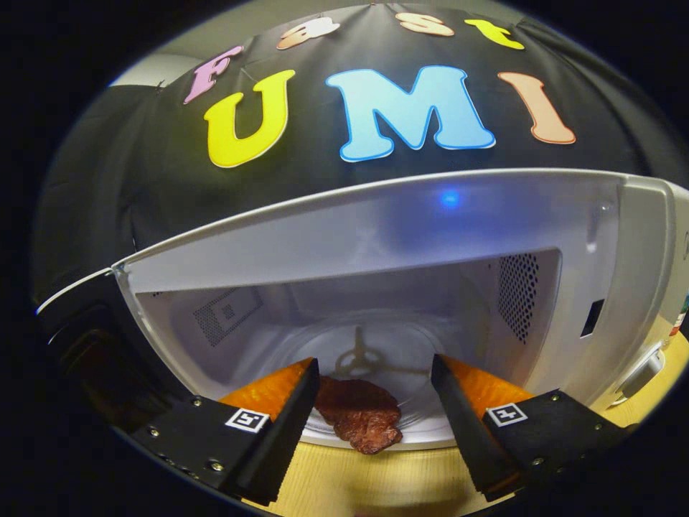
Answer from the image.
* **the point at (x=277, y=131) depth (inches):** 18.8
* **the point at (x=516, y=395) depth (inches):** 2.8
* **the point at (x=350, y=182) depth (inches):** 18.6
